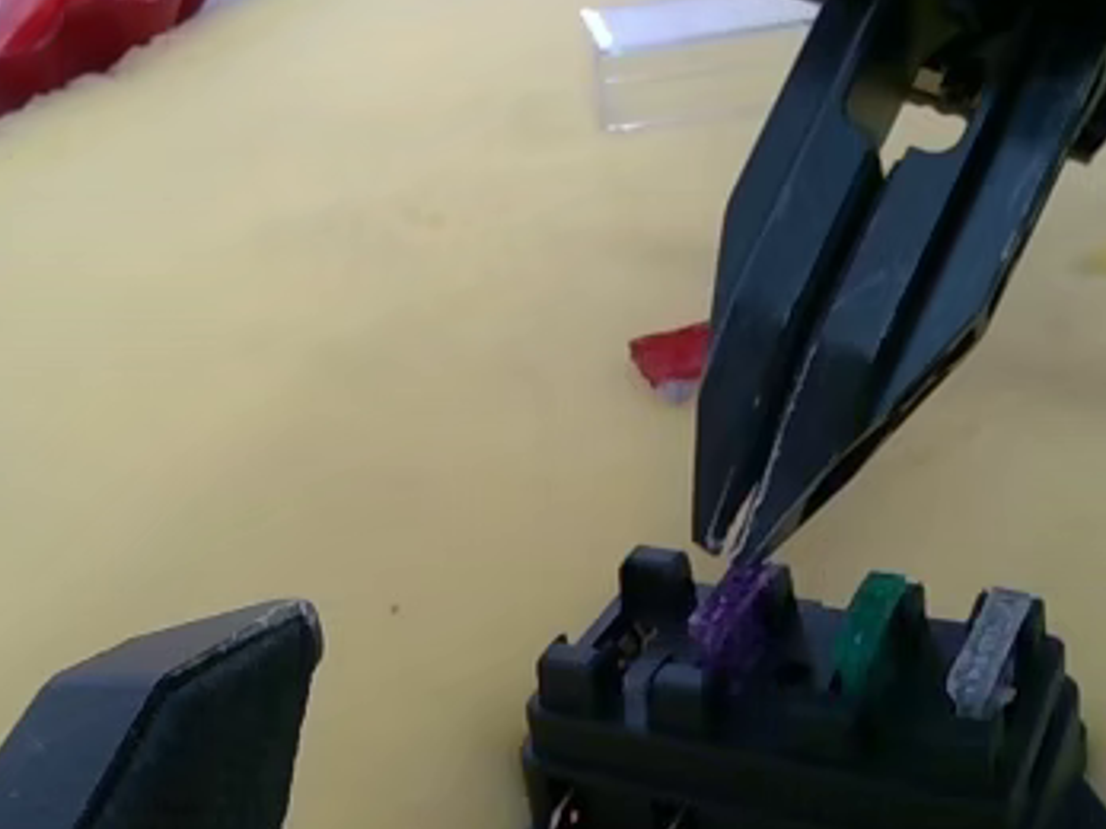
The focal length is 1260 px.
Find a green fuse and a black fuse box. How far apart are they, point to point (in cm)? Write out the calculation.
Green fuse: pixel (862, 661), depth ≈ 14.1 cm
Black fuse box: pixel (855, 821), depth ≈ 13.9 cm
Gap in the image plane ≈ 1.7 cm
Depth gap = 14.1 - 13.9 = 0.2 cm
Distance = √(gap in the image plane² + depth gap²) = √(1.7² + 0.2²) = 1.7 cm
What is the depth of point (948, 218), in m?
0.15
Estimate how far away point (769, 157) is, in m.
0.16
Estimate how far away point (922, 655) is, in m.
0.15
